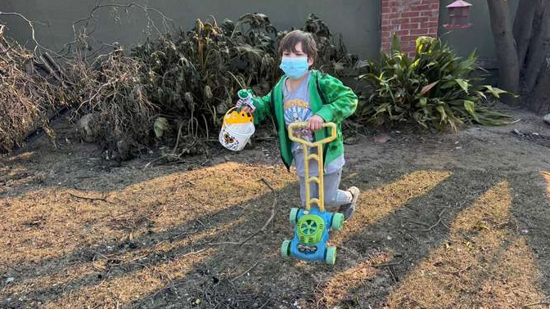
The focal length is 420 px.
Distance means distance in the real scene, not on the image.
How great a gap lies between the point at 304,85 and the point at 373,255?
1.30 m

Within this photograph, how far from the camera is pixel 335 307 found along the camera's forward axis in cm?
257

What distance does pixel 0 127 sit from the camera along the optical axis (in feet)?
14.7

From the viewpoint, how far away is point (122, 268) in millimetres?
2989

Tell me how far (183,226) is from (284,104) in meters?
1.39

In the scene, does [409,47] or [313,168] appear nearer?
[313,168]

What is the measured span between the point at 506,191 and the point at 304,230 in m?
2.10

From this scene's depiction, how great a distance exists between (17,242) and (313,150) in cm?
242

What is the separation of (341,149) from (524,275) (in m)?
1.43

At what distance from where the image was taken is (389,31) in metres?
5.66

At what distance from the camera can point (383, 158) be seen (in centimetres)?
450

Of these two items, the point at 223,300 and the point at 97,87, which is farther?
the point at 97,87

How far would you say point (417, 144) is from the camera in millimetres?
4755

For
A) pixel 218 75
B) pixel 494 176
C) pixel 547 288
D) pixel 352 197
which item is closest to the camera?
pixel 547 288

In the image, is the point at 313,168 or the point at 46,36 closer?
the point at 313,168

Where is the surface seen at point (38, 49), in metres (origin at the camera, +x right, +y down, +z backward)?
(-3.53, -1.57, -6.37)

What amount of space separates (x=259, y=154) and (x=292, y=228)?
5.06ft

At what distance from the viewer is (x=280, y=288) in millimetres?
2738

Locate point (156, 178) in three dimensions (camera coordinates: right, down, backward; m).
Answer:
(-1.18, 0.24, -4.26)

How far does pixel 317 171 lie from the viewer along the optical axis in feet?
9.49

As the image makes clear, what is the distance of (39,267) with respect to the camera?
3018mm

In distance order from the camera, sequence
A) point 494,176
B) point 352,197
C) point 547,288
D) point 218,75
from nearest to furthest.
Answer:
1. point 547,288
2. point 352,197
3. point 494,176
4. point 218,75

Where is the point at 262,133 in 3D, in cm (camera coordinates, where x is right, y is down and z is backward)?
(-15, -25, -512)
